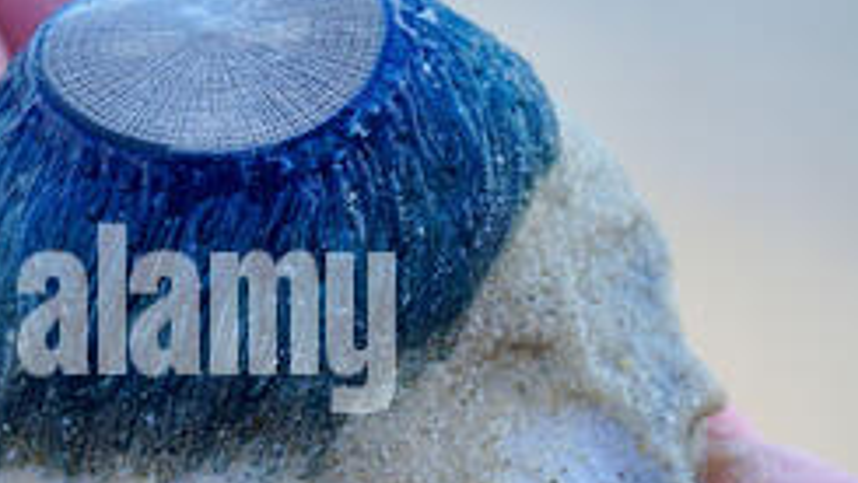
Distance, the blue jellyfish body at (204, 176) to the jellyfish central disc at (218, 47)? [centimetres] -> I'd say 1.1 cm.
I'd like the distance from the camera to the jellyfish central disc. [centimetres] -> Its depth is about 17.8 cm.
